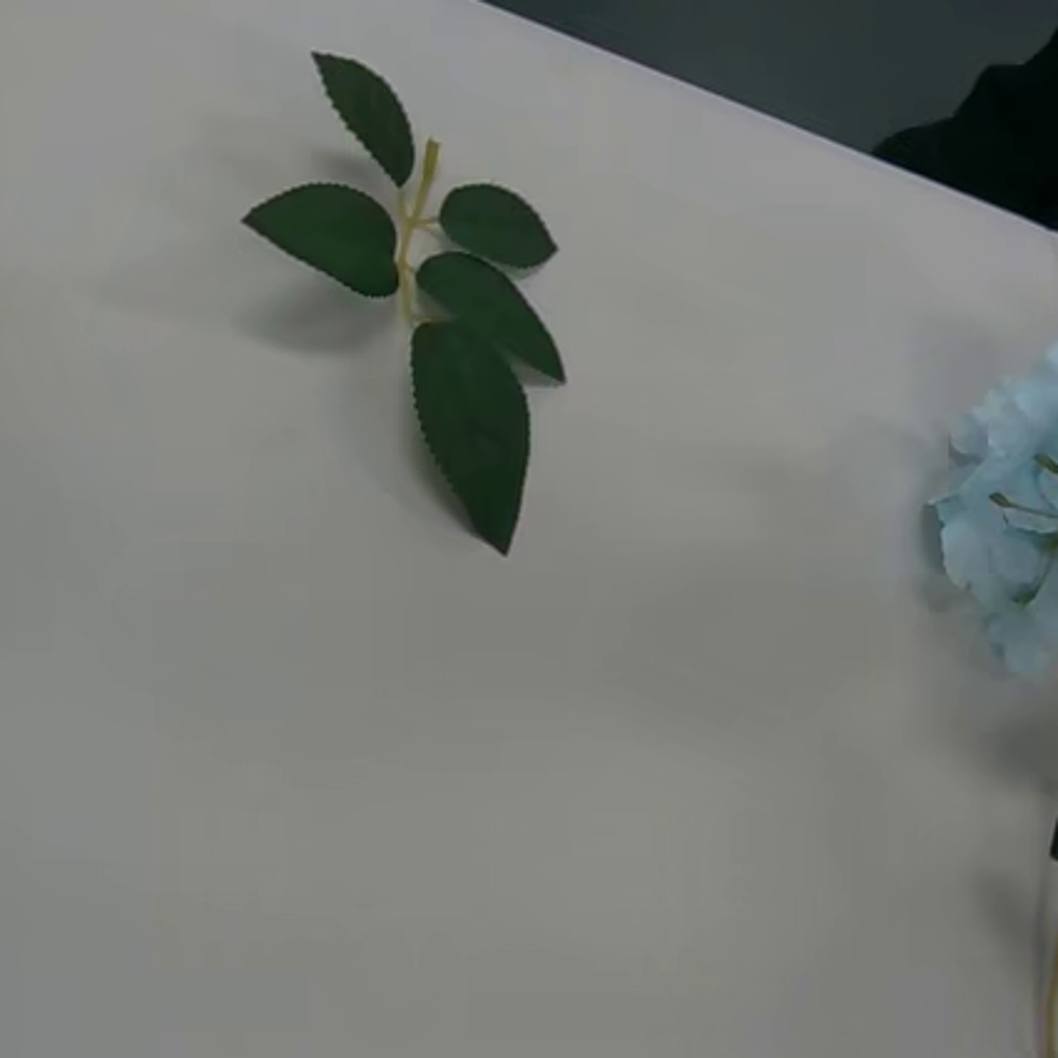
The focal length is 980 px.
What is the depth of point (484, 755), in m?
0.307
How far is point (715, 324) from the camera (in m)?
0.376
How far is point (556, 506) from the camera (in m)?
0.333
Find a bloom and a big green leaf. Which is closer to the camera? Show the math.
Bloom: at (1014, 521), depth ≈ 41.3 cm
Big green leaf: at (354, 240), depth ≈ 29.3 cm
Depths: 29.3 < 41.3
Answer: big green leaf
